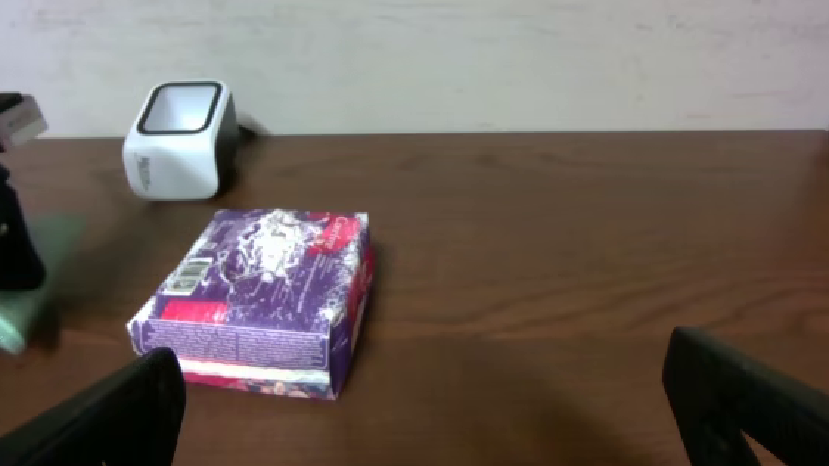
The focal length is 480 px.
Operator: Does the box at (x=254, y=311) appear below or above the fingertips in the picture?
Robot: Above.
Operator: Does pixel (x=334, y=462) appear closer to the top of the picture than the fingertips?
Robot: No.
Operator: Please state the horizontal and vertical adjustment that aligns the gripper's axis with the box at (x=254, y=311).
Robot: 8.6 cm left; 8.8 cm down.
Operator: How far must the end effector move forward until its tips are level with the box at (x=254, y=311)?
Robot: 14.0 cm.
